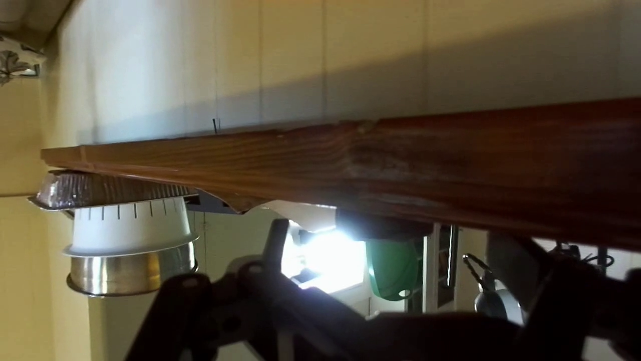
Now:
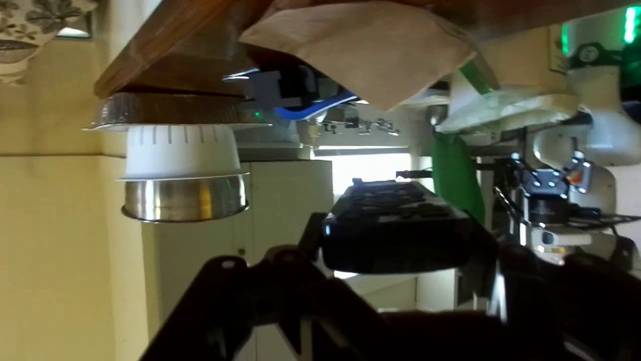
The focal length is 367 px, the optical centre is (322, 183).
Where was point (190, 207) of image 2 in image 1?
[137, 280]
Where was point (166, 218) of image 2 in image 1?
[112, 292]
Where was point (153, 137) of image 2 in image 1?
[102, 213]
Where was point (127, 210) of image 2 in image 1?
[73, 282]
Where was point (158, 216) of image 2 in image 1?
[105, 290]
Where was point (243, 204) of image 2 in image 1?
[193, 267]
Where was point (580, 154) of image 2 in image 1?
hidden
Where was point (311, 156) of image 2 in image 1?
hidden
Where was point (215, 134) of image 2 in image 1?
[165, 206]
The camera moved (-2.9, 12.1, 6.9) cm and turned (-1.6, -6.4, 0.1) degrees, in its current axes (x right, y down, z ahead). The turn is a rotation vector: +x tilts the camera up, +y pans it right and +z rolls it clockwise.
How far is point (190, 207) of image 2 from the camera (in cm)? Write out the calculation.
Same point in image 1: (137, 280)
Lens distortion: small
Corrected for the turn = (137, 280) rotated by (1.6, 6.4, -0.1) degrees = (187, 265)
Disparity in y = 265 - 207 = 58 px
Pixels from centre = 265 - 183 = 82 px
Depth = (focal length * move down - pixels from centre * move ahead) / disparity = (367 * 12.1 - 82 * 6.9) / 58 = (4440.7 - 565.8) / 58 = 3874.9 / 58 = 66.8 cm
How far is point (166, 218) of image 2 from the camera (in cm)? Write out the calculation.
Same point in image 1: (112, 292)
Lens distortion: small
Corrected for the turn = (112, 292) rotated by (1.6, 6.4, -0.1) degrees = (165, 276)
Disparity in y = 276 - 218 = 58 px
Pixels from centre = 276 - 183 = 93 px
Depth = (focal length * move down - pixels from centre * move ahead) / disparity = (367 * 12.1 - 93 * 6.9) / 58 = (4440.7 - 641.7) / 58 = 3799 / 58 = 65.5 cm
